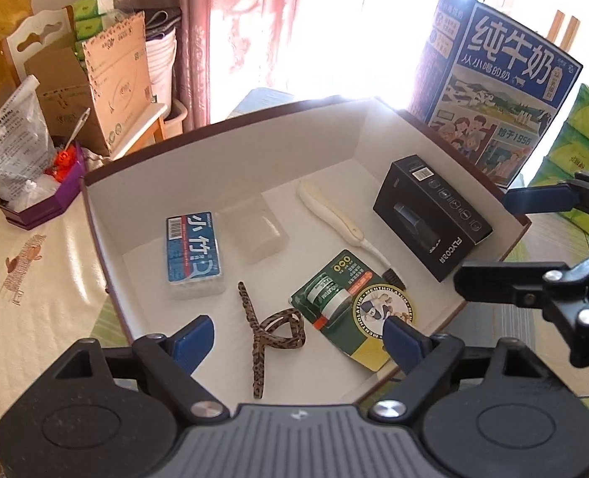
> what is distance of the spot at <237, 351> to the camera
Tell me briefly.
Relative to the camera, the spot at <237, 351> sits at a depth of 26.3 cm.
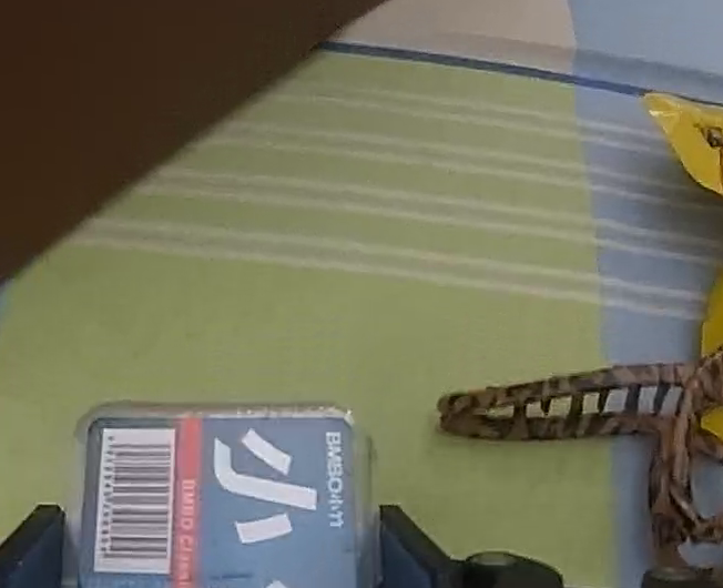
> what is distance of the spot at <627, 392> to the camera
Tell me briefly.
Relative to the camera, the spot at <627, 392> sits at a depth of 18.8 cm.
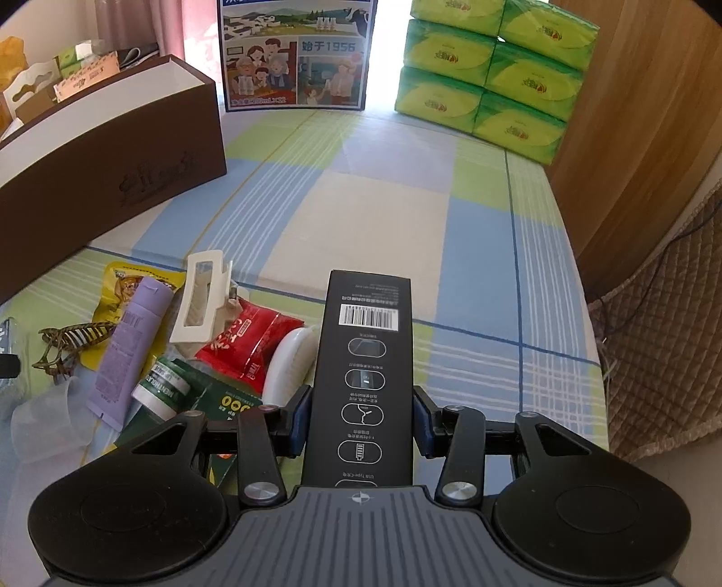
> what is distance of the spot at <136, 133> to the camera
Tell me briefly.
Relative to the camera, the spot at <136, 133> sits at a depth of 23.5 cm.
